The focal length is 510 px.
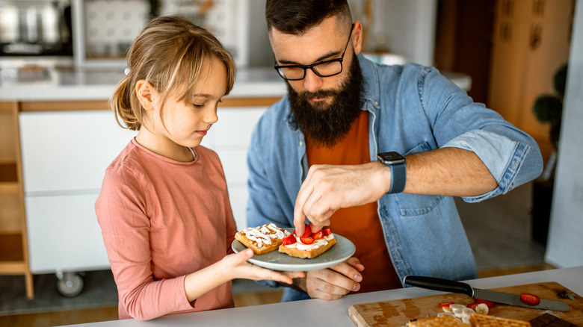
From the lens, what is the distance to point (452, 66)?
7473 millimetres

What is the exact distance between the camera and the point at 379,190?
111 cm

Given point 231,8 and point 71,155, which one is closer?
point 71,155

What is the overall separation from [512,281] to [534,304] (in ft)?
0.50

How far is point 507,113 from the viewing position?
6.86 m

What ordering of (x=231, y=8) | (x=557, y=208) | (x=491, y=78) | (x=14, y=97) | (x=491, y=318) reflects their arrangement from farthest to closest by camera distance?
1. (x=491, y=78)
2. (x=231, y=8)
3. (x=557, y=208)
4. (x=14, y=97)
5. (x=491, y=318)

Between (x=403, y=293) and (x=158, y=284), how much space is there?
57cm

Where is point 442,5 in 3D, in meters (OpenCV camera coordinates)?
(2.25, -2.35, 7.54)

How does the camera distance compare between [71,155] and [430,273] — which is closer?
[430,273]

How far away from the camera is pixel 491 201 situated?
15.3 ft

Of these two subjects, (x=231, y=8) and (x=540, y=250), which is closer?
(x=540, y=250)

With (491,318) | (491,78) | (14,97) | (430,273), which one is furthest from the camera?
(491,78)

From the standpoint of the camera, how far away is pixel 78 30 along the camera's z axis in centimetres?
405

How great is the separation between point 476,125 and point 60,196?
2353 mm

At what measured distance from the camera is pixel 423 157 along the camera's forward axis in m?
1.17

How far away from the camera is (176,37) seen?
1213mm

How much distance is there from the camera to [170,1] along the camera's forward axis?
4.70 metres

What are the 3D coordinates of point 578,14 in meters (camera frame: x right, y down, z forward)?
(1.74, -0.91, 3.08)

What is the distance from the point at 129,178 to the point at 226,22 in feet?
12.9

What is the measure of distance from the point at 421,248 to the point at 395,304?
0.44 meters

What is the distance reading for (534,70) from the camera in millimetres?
6215

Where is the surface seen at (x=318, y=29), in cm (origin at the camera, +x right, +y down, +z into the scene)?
(7, -37, 140)

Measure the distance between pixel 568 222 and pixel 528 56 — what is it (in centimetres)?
370
